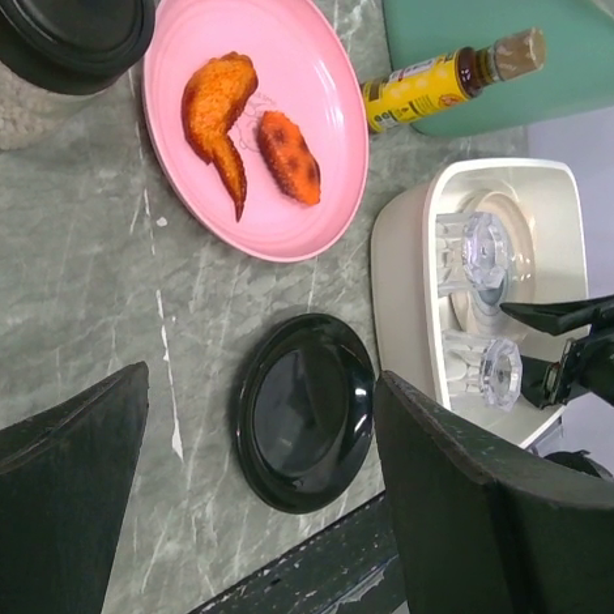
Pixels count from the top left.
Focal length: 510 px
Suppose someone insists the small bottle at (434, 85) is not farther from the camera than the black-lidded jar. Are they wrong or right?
wrong
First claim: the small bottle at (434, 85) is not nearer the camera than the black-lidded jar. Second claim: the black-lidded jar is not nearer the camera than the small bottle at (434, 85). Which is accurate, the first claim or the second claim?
the first claim
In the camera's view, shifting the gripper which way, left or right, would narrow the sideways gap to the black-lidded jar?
left
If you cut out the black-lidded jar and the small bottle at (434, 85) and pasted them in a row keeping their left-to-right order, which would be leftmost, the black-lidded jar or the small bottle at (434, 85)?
the black-lidded jar
